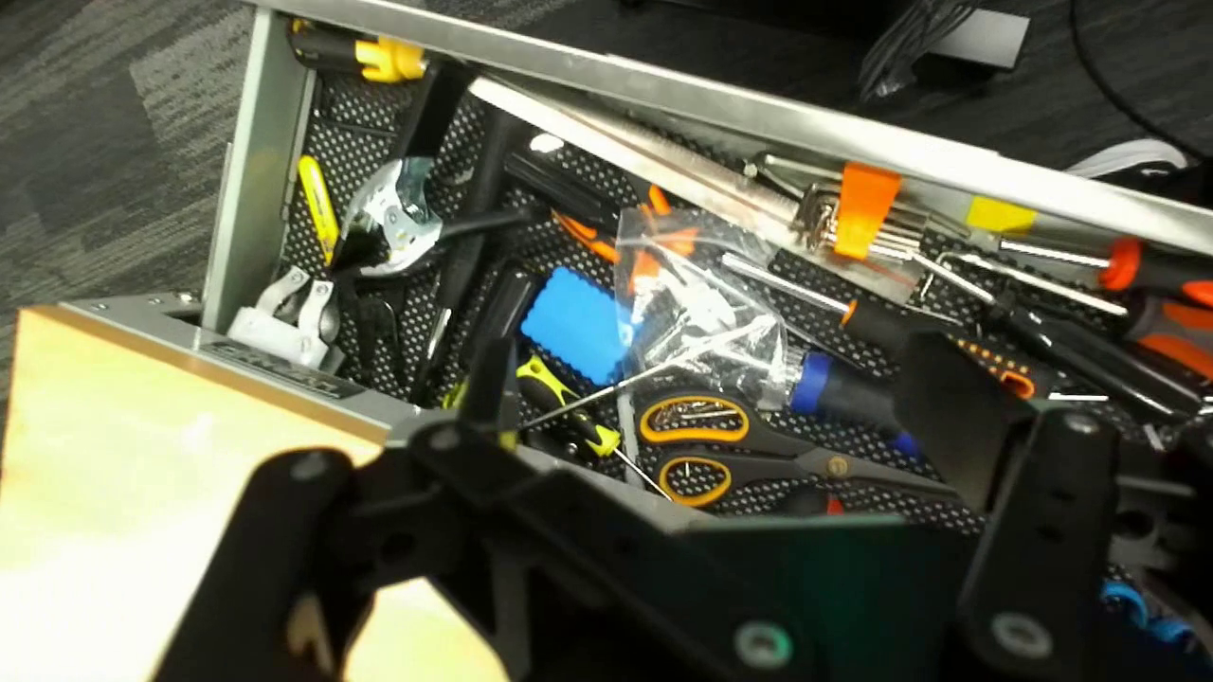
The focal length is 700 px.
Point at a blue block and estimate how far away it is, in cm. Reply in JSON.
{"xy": [577, 323], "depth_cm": 42.8}
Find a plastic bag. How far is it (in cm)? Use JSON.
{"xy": [706, 312], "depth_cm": 40.8}
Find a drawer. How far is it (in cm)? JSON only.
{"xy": [252, 181], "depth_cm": 46.4}
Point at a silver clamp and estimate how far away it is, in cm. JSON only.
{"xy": [397, 219], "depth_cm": 43.8}
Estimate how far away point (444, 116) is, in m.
0.436
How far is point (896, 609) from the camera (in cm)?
7.9
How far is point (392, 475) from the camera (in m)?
0.109
